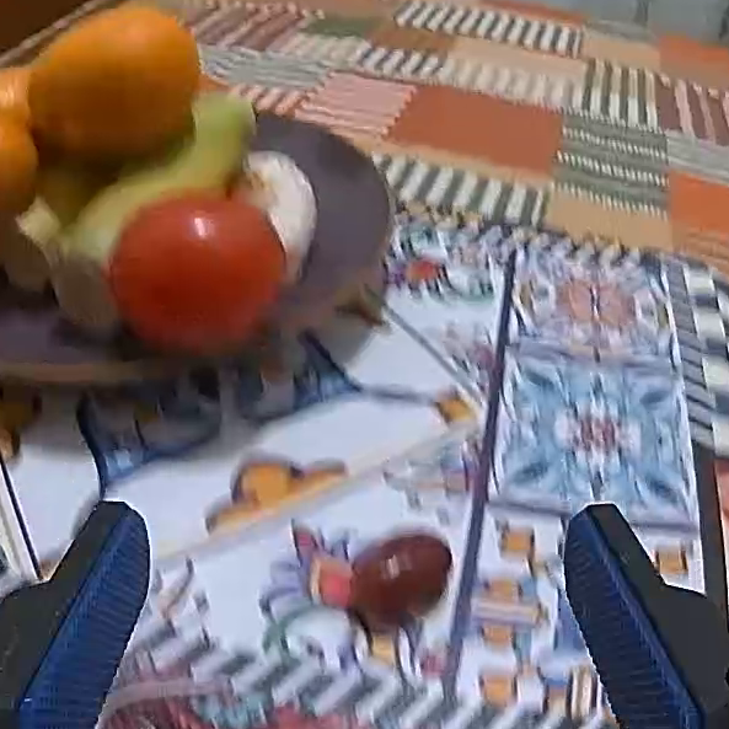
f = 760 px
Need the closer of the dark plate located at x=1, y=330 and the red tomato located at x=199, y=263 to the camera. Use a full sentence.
The nearer to the camera, of the dark plate located at x=1, y=330 and the red tomato located at x=199, y=263, is the red tomato.

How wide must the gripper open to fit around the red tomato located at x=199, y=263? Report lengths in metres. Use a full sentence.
From the image, the width of the red tomato located at x=199, y=263 is estimated at 0.048 m.

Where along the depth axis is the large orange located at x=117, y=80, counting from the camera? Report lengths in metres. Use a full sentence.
The estimated depth of the large orange located at x=117, y=80 from the camera is 0.233 m.

